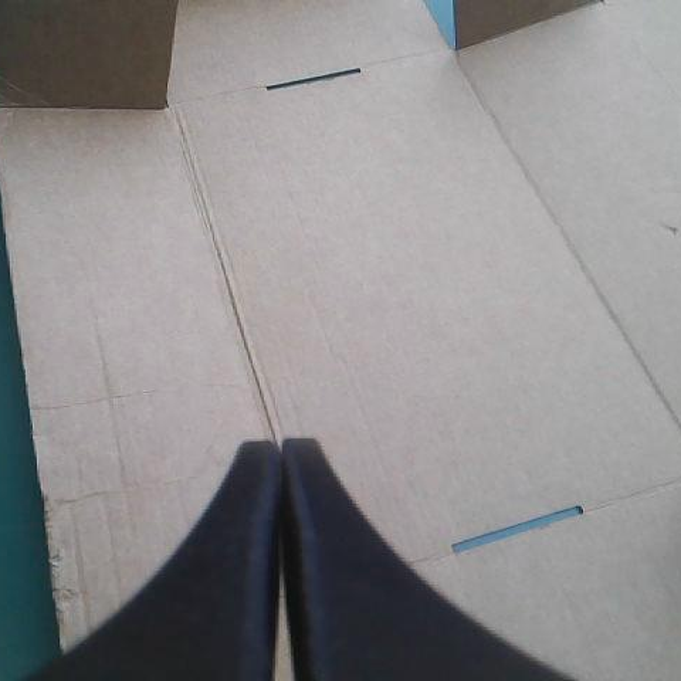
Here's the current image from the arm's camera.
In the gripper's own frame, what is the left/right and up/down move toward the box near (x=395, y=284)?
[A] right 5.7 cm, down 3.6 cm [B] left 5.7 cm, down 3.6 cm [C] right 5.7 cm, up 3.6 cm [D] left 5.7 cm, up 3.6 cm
A

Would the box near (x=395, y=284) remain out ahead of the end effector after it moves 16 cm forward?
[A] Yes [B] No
A

